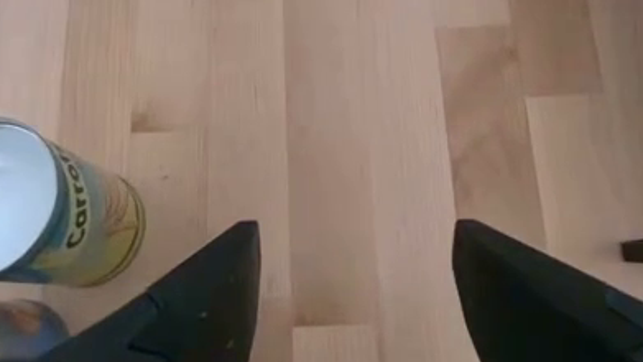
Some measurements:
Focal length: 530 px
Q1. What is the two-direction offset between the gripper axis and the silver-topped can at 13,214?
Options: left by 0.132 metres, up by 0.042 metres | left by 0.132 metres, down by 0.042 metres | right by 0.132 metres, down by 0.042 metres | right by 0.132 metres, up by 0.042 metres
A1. left by 0.132 metres, down by 0.042 metres

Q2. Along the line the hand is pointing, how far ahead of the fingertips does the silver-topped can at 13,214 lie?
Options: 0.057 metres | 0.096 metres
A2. 0.096 metres

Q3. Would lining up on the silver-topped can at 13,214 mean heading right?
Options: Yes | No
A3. No

